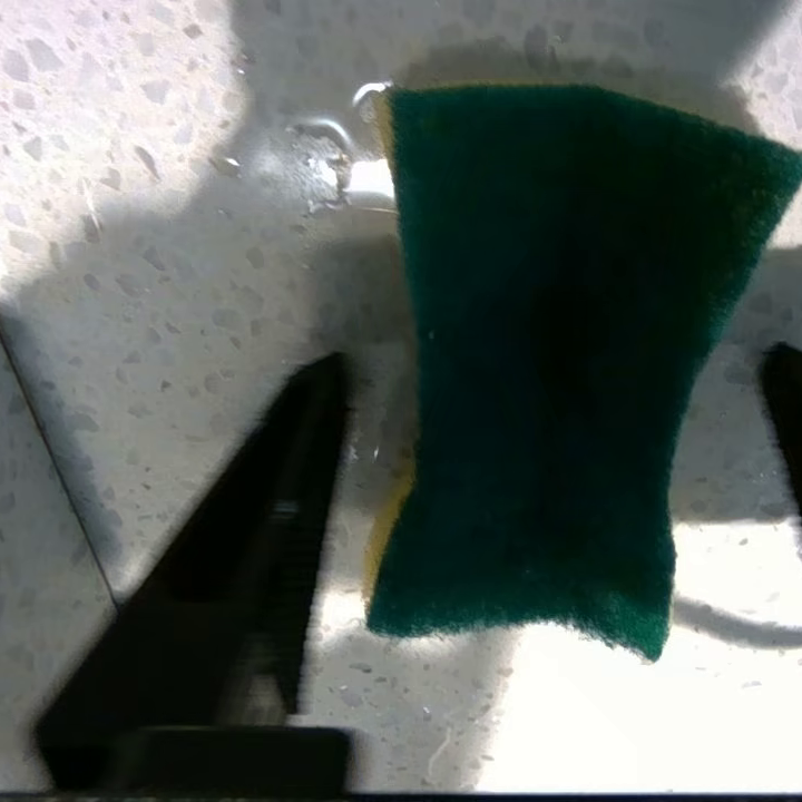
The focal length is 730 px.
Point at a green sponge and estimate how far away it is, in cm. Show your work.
Position in the image: (590, 207)
Edge pixels: (552, 620), (601, 90)
Apparent span = √((601 − 552)² + (620 − 90)²) = 532 px
Real span ≈ 7.8 cm
Distance = focal length × real span / apparent span = 730 × 7.8 / 532 = 10.7 cm
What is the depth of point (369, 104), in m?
0.11
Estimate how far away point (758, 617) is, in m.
0.16
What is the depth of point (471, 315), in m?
0.10
